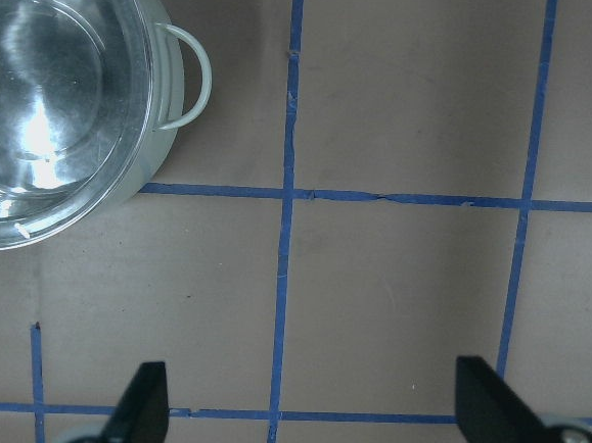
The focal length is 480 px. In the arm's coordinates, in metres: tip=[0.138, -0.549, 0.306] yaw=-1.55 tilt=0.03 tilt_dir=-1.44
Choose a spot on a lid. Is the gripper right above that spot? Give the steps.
Lid: at (57, 106)
Where the gripper would land: (276, 224)
Error right in the picture ≈ -0.177 m
Error up in the picture ≈ 0.112 m
Picture right, in the arm's axes = (cos(yaw), sin(yaw)) = (cos(-1.55), sin(-1.55)) = (0.021, -1.000)
Picture up, in the arm's axes = (-sin(yaw), cos(yaw)) = (1.000, 0.021)
Move = error right × picture right + error up × picture up = -0.177 × (0.021, -1.000) + 0.112 × (1.000, 0.021) = (0.108, 0.179) m
Goal = tip + move = (0.138, -0.549) + (0.108, 0.179) = (0.246, -0.370) m
Distance to move = √(0.108² + 0.179²) = 0.209 m
Lined up (within 0.02 m)? 0.209 ≥ 0.02, so no
